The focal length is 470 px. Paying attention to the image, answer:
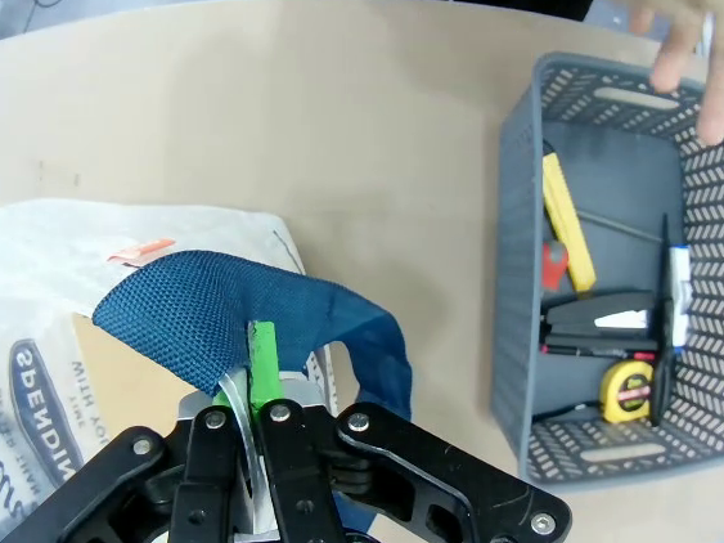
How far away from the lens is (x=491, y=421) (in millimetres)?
339

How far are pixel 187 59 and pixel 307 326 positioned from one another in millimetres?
275

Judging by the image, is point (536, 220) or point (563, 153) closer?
point (536, 220)

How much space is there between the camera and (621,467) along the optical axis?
0.262 metres

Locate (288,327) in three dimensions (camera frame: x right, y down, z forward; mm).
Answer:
(-25, 19, 156)

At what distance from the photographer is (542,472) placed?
26.6 centimetres

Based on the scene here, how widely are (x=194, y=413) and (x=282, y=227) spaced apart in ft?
0.738

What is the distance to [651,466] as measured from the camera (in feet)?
0.849

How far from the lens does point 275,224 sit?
0.329m

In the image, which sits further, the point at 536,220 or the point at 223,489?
the point at 536,220

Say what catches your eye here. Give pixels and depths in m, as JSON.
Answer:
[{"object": "blue strap", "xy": [214, 312], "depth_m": 0.130}, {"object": "yellow utility knife", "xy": [569, 225], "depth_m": 0.310}]

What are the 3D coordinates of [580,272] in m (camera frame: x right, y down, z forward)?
(0.160, 0.001, 0.317)

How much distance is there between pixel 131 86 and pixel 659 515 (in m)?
0.629

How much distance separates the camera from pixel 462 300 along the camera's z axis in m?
0.334

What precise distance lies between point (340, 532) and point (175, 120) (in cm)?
33.4

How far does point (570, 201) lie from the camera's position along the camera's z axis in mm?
309

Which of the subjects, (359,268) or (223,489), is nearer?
(223,489)

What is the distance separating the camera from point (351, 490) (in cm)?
10.6
